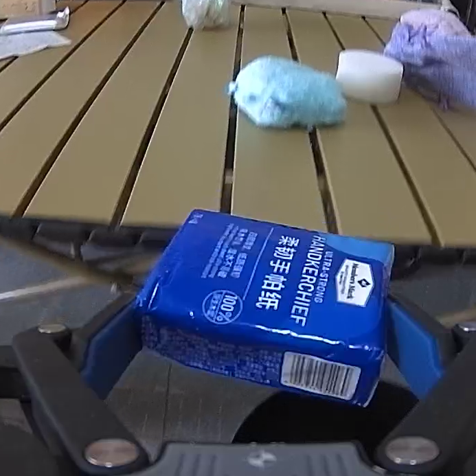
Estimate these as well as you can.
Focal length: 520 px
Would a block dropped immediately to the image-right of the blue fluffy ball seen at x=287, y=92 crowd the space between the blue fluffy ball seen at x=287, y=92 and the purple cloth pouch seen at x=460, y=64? yes
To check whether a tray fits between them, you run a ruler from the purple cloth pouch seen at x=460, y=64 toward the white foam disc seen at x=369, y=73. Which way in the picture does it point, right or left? left
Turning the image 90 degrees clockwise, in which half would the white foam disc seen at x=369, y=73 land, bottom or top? bottom
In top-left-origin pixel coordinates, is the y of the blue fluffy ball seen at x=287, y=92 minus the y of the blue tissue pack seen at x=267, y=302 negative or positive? negative
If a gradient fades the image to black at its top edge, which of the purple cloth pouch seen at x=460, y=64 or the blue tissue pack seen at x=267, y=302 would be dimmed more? the purple cloth pouch
